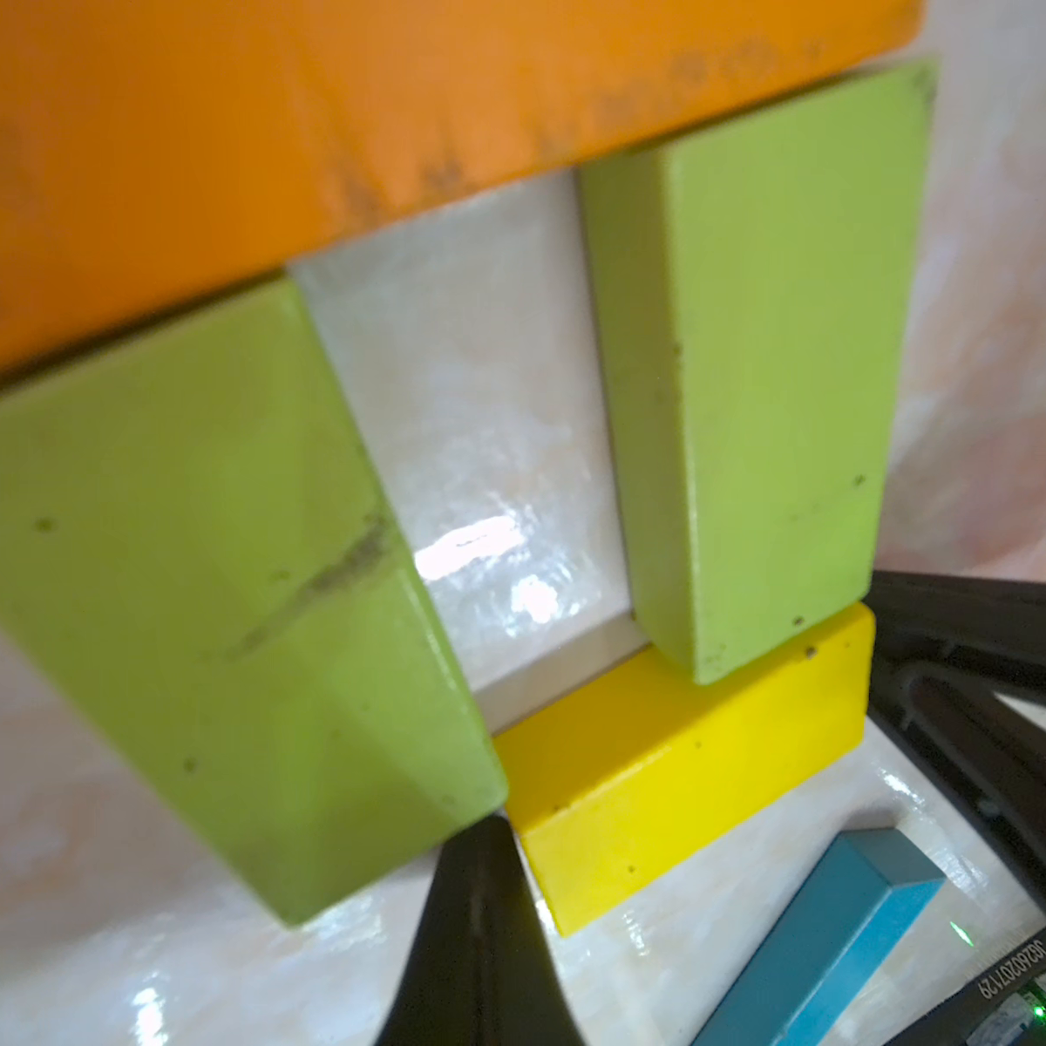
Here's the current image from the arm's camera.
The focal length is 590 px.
1. What's the yellow block seen at (650, 760)'s width? [inches]
It's about 1.2 inches across.
2. In terms of depth, which comes first from the camera: the yellow-green block seen at (749, 227) or the blue block seen at (871, 884)?
The yellow-green block is closer.
3. how long is the yellow block seen at (650, 760)
[inches]
I'd say 2.2 inches.
4. depth from camera for the yellow block seen at (650, 760)
[inches]
About 3.1 inches from the camera.
